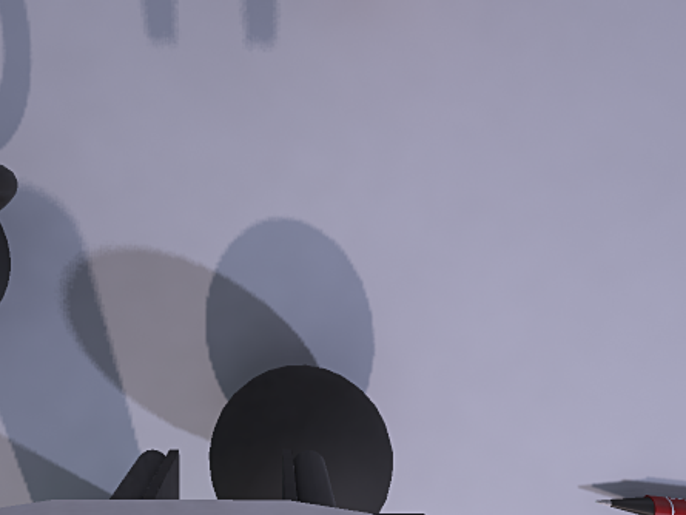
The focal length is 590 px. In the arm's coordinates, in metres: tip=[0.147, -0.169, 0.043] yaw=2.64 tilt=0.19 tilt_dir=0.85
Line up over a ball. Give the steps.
Ball: pixel (301, 424)
Going straight down, the gripper lands at: (260, 341)
Gap right in the picture: about 0.017 m
Gap up in the picture: about -0.009 m
Picture right, in the arm's axes = (cos(yaw), sin(yaw)) = (cos(2.64), sin(2.64)) = (-0.877, 0.481)
Picture up, in the arm's axes = (-sin(yaw), cos(yaw)) = (-0.481, -0.877)
Move = gap right * picture right + gap up * picture up = 0.017 * (-0.877, 0.481) + (-0.009) * (-0.481, -0.877) = (-0.011, 0.016) m
New position = tip + move = (0.147, -0.169) + (-0.011, 0.016) = (0.136, -0.153) m
Distance to move = sqrt((-0.011)^2 + 0.016^2) = 0.019 m
Lined up already (within 0.02 m)? 0.019 < 0.02, so yes
